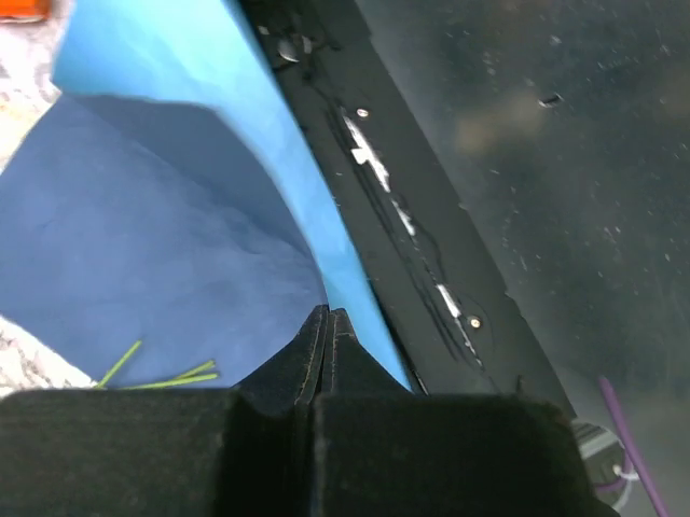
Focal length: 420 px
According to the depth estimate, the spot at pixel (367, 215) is 43.2 centimeters from the camera.
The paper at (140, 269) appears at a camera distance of 42.6 centimeters.
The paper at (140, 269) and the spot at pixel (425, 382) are 31.0 centimeters apart.
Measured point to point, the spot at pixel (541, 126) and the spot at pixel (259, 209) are 30.4 centimeters apart.
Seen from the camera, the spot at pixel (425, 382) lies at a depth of 42.5 centimeters.
